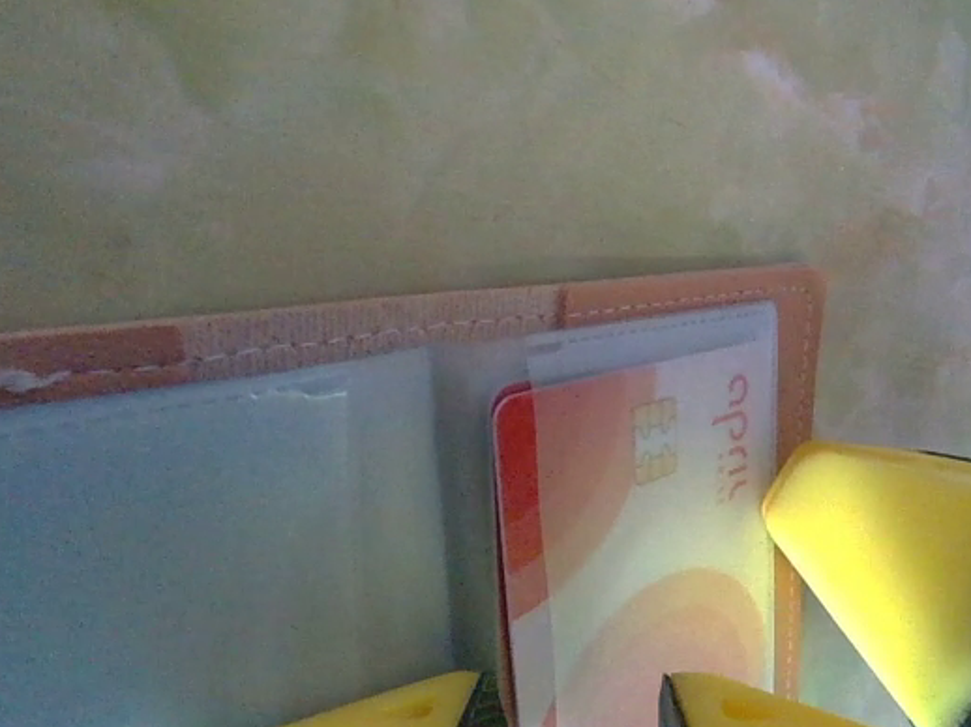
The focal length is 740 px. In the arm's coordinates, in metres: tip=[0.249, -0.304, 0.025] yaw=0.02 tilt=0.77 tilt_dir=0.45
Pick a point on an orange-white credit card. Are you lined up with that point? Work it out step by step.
Orange-white credit card: at (645, 546)
Going straight down, the gripper lands at: (536, 637)
Error right in the picture: about 0.020 m
Error up in the picture: about 0.009 m
Picture right, in the arm's axes = (cos(yaw), sin(yaw)) = (cos(0.02), sin(0.02)) = (1.000, 0.020)
Picture up, in the arm's axes = (-sin(yaw), cos(yaw)) = (-0.020, 1.000)
Move = error right * picture right + error up * picture up = 0.020 * (1.000, 0.020) + 0.009 * (-0.020, 1.000) = (0.020, 0.009) m
New position = tip + move = (0.249, -0.304) + (0.020, 0.009) = (0.269, -0.295) m
Length of the move = sqrt(0.020^2 + 0.009^2) = 0.022 m
Lined up (within 0.02 m)? 0.022 >= 0.02, so no
